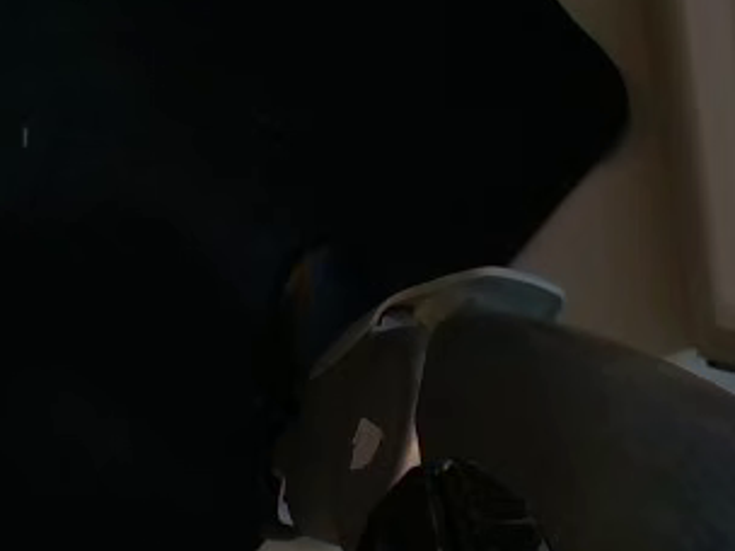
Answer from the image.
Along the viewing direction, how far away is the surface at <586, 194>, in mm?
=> About 661 millimetres
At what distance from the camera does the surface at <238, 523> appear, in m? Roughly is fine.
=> About 0.60 metres
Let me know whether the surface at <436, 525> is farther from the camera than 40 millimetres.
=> Yes
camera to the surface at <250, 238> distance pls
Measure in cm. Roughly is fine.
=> About 61 centimetres
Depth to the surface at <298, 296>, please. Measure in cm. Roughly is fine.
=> About 59 centimetres
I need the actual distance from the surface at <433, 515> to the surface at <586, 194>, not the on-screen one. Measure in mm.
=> About 591 millimetres
